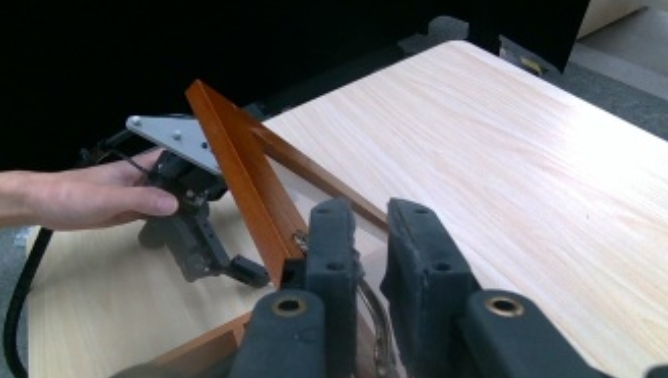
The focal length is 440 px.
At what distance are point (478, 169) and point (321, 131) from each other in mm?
188

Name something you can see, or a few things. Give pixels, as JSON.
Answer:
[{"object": "thin metal chain", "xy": [378, 352]}, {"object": "tilted lid", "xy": [240, 173]}]

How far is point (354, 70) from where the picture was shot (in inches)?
54.69

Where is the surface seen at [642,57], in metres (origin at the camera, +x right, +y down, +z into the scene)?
(1.144, -0.485, 1.658)

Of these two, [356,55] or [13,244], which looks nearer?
[356,55]

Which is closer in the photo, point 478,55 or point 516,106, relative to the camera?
point 516,106

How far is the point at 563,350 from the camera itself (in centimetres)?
6.0

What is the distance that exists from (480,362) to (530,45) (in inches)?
60.13

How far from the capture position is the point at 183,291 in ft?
1.28

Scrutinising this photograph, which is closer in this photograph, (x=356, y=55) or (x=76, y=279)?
(x=76, y=279)

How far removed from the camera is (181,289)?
0.39 metres

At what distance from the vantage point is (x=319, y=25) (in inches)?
48.90

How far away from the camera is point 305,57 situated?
1.27 metres

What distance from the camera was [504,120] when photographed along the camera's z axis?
0.49 metres

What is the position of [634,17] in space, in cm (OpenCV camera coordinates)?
(124.8, -71.2, 186.5)

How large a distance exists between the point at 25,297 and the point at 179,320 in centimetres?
17.8

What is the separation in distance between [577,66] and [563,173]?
4.963ft

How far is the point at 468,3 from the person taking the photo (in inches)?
61.36
